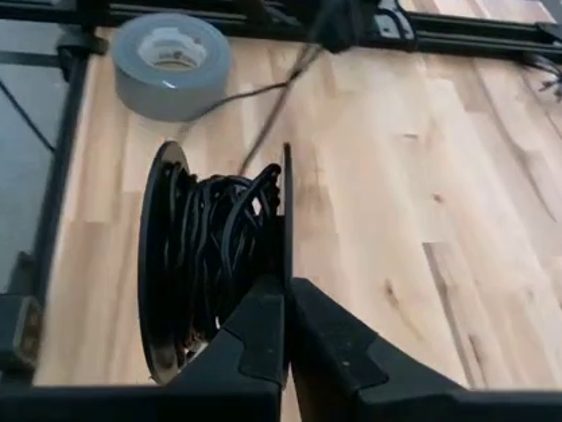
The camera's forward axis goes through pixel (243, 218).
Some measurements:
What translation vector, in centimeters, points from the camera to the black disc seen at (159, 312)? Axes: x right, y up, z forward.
[-2.3, -2.5, 11.6]
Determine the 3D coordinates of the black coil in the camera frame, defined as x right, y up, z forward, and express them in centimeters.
[-0.7, -0.9, 11.9]
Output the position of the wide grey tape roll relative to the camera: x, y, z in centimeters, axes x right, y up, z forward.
[-8.9, 20.2, 51.3]
